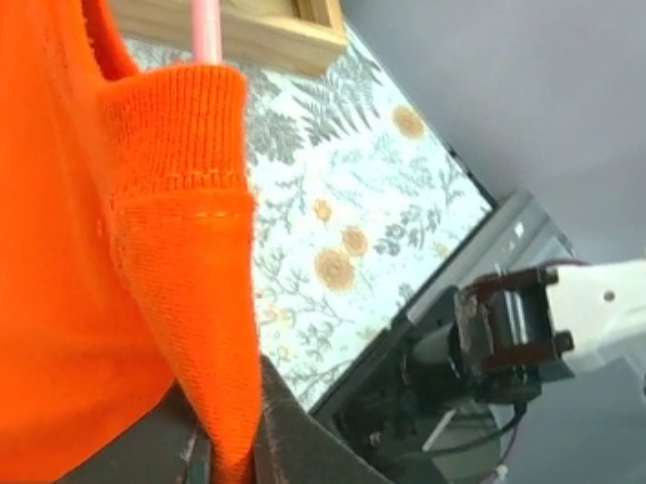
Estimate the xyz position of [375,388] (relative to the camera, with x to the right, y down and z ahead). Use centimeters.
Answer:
(4.1, 11.6, 56.5)

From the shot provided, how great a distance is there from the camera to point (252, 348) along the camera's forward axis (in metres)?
0.105

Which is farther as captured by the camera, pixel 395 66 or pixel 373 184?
pixel 395 66

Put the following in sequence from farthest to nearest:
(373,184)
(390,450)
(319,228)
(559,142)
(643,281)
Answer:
(559,142) > (373,184) > (319,228) > (390,450) > (643,281)

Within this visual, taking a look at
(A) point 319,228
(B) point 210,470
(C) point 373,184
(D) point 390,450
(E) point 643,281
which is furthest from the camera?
(C) point 373,184

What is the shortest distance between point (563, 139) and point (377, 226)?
23.2 cm

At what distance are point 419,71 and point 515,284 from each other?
0.364m

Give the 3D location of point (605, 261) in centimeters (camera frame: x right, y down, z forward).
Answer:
(29.9, 2.2, 79.9)

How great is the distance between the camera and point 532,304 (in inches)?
19.51

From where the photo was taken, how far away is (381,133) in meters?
0.716

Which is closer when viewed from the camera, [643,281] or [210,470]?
[210,470]

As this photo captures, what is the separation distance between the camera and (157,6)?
0.558 meters

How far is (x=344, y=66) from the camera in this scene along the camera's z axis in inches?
28.63

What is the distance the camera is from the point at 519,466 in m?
0.636

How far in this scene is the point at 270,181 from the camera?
60.4 centimetres

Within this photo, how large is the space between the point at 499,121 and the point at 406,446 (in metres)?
0.378

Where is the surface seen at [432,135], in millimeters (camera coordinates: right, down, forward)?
(111, -109, 764)

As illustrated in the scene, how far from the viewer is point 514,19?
0.719m

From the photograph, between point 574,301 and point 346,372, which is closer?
point 574,301

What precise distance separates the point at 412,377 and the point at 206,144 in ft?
1.640

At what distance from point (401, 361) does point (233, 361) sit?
0.499 meters

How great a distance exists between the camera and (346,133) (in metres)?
0.687

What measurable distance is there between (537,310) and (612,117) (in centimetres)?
30.8
